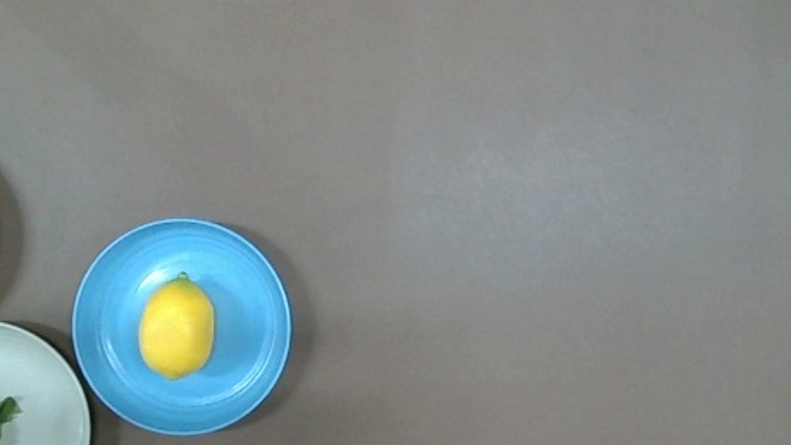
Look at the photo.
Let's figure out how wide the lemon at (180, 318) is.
59mm

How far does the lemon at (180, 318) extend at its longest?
86mm

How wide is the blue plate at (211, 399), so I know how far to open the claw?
196mm

